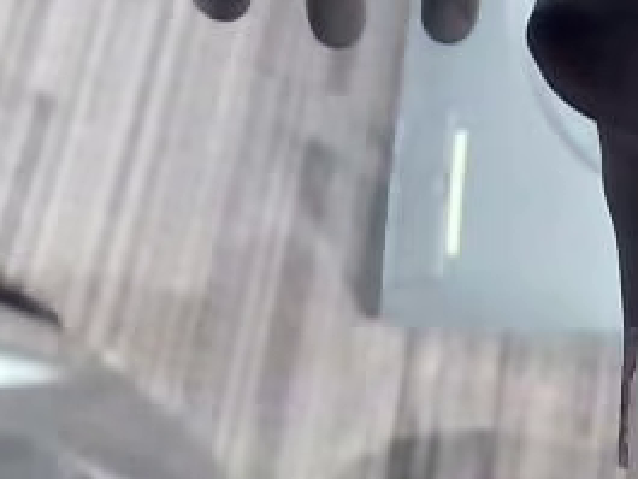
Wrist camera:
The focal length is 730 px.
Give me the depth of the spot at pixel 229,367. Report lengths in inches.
24.1in
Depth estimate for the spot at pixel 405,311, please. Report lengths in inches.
23.2in
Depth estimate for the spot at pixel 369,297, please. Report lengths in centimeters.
65.7cm
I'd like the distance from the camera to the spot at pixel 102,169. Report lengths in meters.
0.586m
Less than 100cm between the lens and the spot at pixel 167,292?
yes
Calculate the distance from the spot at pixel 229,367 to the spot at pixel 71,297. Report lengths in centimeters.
13.4cm
